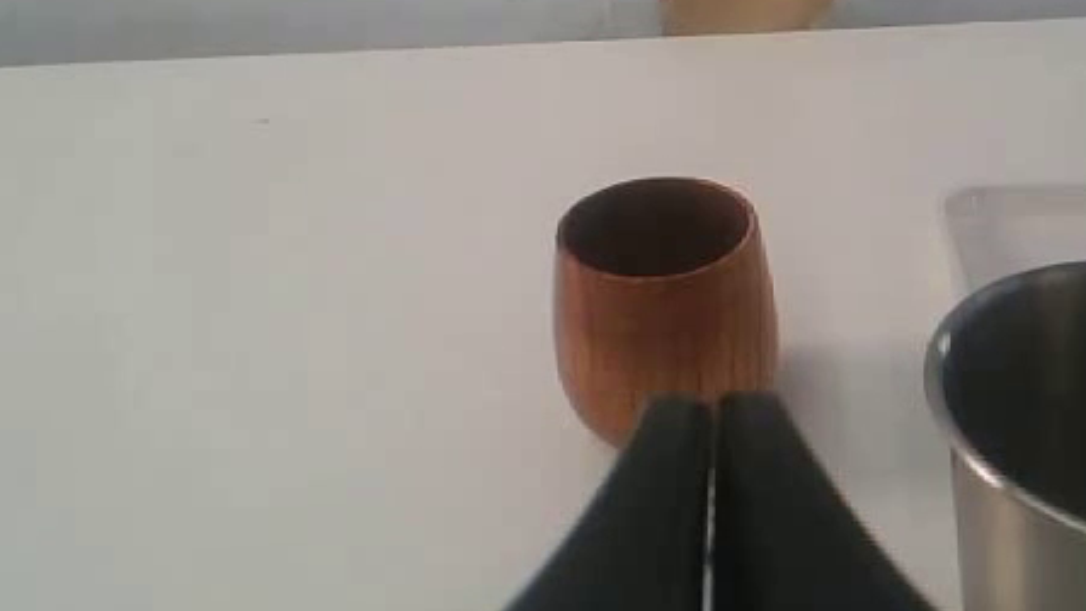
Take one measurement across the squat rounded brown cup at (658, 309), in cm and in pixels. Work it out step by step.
True span ≈ 6.8 cm
Edge pixels: (557, 322), (771, 295)
Span in the image = sqrt((771 - 557)^2 + (322 - 295)^2) = 216 px
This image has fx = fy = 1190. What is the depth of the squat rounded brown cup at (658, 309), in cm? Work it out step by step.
Distance from the camera = focal length * true span / span in the image = 1190 * 6.8 / 216 = 37.5 cm
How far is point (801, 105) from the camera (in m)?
0.628
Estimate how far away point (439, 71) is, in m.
0.689
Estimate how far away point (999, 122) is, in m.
0.600
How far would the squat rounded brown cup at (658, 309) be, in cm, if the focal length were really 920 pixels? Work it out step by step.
Distance from the camera = focal length * true span / span in the image = 920 * 6.8 / 216 = 29.0 cm
